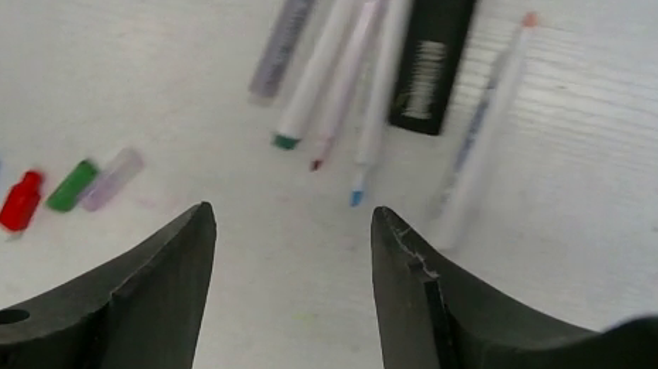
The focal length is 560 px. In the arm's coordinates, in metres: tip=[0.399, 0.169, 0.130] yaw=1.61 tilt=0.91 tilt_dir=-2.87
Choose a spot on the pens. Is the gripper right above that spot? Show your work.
Pens: pixel (351, 65)
Spot straight below the gripper: (367, 193)
Error right in the image ~ -0.007 m
Error up in the image ~ 0.056 m
Image right, in the arm's axes = (cos(yaw), sin(yaw)) = (cos(1.61), sin(1.61)) = (-0.039, 0.999)
Image up, in the arm's axes = (-sin(yaw), cos(yaw)) = (-0.999, -0.039)
Move = error right * image right + error up * image up = -0.007 * (-0.039, 0.999) + 0.056 * (-0.999, -0.039) = (-0.056, -0.009) m
Target = tip + move = (0.399, 0.169) + (-0.056, -0.009) = (0.343, 0.160) m
Distance to move = sqrt((-0.056)**2 + (-0.009)**2) = 0.057 m
Lined up (within 0.02 m)? 0.057 >= 0.02, so no
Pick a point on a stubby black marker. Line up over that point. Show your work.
Stubby black marker: pixel (437, 38)
Spot straight below the gripper: (367, 193)
Error right in the image ~ 0.031 m
Error up in the image ~ 0.066 m
Image right, in the arm's axes = (cos(yaw), sin(yaw)) = (cos(1.61), sin(1.61)) = (-0.039, 0.999)
Image up, in the arm's axes = (-sin(yaw), cos(yaw)) = (-0.999, -0.039)
Move = error right * image right + error up * image up = 0.031 * (-0.039, 0.999) + 0.066 * (-0.999, -0.039) = (-0.067, 0.028) m
Target = tip + move = (0.399, 0.169) + (-0.067, 0.028) = (0.332, 0.197) m
Distance to move = sqrt((-0.067)**2 + 0.028**2) = 0.073 m
Lined up already (within 0.02 m)? 0.073 >= 0.02, so no
